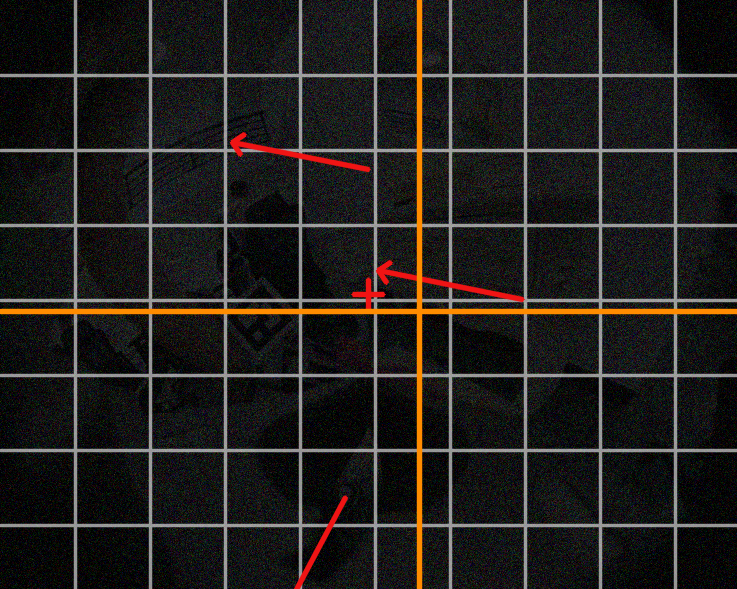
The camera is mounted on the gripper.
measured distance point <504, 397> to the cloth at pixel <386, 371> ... 72.3 cm.
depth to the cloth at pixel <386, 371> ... 24.0 cm.
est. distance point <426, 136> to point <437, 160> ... 14.4 cm.
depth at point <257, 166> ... 239.1 cm.
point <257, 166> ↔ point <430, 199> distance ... 354.8 cm.
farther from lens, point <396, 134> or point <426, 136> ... Point <396, 134>.
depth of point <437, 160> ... 57.0 cm.
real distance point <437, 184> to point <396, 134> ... 43.1 cm.
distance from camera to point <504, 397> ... 56.7 cm.
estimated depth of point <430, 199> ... 51.6 cm.
